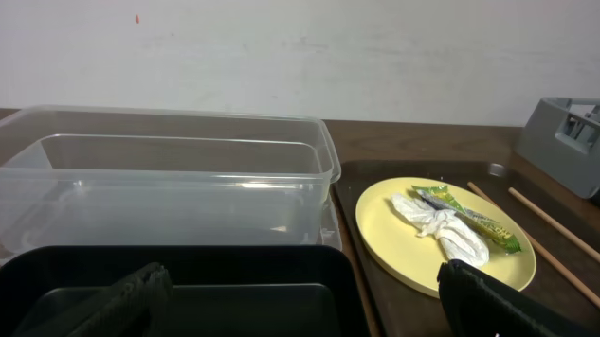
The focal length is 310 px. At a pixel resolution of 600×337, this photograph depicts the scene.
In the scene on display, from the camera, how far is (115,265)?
257 mm

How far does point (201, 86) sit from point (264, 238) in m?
0.380

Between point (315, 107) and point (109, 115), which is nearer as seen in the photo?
point (109, 115)

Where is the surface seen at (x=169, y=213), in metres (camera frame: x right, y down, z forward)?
(-0.112, 0.038, 0.263)

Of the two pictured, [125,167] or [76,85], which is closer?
[125,167]

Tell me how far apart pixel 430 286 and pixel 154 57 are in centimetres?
54.1

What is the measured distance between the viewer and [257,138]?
36.7cm

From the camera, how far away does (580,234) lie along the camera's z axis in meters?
0.366

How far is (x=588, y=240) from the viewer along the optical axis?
0.357 metres

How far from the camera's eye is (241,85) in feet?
1.874

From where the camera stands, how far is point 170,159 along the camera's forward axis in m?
0.374

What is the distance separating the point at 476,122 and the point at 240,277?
608 mm

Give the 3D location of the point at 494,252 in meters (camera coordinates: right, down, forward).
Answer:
(0.206, 0.089, 0.322)

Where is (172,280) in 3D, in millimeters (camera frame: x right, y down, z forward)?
(-111, 98, 268)

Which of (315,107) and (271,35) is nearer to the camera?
(271,35)

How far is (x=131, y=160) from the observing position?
0.370 m

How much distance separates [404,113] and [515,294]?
23.66 inches

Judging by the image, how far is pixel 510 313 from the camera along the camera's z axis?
65 mm

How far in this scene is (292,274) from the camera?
27.6cm

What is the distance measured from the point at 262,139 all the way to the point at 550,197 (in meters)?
0.402

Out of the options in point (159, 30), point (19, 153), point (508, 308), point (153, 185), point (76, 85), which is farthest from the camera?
point (76, 85)

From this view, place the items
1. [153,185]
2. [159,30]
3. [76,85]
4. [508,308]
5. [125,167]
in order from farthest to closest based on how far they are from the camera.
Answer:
1. [76,85]
2. [159,30]
3. [125,167]
4. [153,185]
5. [508,308]

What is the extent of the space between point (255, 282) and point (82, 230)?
6.17 inches
